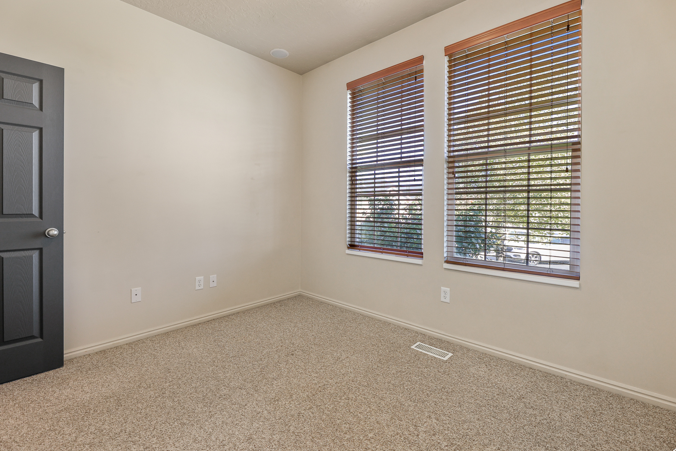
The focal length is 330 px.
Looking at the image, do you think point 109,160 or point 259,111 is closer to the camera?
point 109,160

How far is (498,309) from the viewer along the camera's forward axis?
7.89ft

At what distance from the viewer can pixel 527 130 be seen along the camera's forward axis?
224cm

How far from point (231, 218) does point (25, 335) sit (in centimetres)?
169

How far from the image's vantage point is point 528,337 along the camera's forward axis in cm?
228

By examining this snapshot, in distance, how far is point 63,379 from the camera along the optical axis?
6.49ft

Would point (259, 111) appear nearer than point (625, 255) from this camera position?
No

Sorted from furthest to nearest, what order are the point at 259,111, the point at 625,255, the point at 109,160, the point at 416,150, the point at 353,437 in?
the point at 259,111, the point at 416,150, the point at 109,160, the point at 625,255, the point at 353,437

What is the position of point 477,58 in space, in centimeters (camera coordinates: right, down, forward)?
(104, -125, 246)

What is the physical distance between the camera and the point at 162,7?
2503 millimetres

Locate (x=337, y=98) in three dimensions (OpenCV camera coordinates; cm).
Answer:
(-1, -134, 342)

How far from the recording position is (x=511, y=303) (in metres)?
2.34

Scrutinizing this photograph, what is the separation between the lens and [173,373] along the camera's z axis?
209 cm

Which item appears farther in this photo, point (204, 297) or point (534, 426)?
point (204, 297)

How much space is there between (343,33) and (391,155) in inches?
46.1

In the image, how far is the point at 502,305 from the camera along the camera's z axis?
2.38 meters

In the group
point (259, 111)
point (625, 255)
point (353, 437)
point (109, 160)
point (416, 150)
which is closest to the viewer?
point (353, 437)

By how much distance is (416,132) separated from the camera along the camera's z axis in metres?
2.83

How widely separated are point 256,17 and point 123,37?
103 cm

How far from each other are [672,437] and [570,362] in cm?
54

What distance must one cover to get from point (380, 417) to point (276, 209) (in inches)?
95.0

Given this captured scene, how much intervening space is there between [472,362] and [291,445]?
4.63ft

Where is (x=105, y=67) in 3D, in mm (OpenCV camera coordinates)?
(-1723, -1171, 2349)
